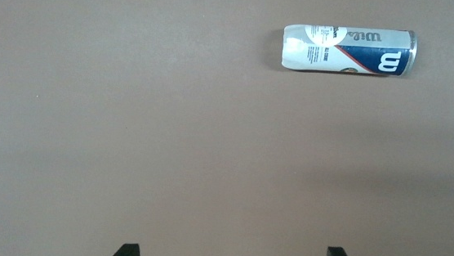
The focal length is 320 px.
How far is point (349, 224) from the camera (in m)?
0.656
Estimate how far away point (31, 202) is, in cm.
70.4
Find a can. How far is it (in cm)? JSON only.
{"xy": [377, 51], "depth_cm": 51.5}
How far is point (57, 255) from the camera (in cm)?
72.8
